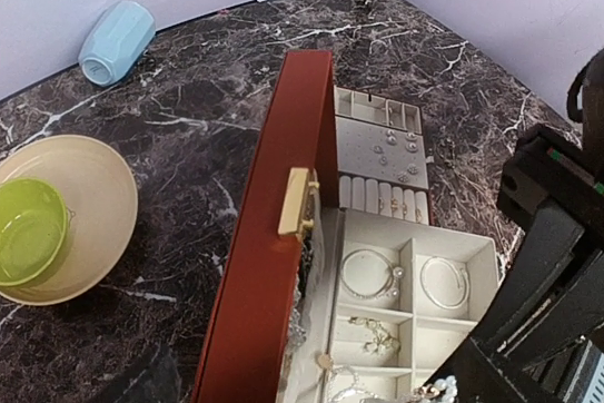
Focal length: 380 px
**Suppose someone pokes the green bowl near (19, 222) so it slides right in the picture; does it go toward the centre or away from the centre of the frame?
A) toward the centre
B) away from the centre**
A

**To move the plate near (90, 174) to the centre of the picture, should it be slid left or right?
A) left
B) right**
B

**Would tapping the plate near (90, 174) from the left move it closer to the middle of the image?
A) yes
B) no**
A

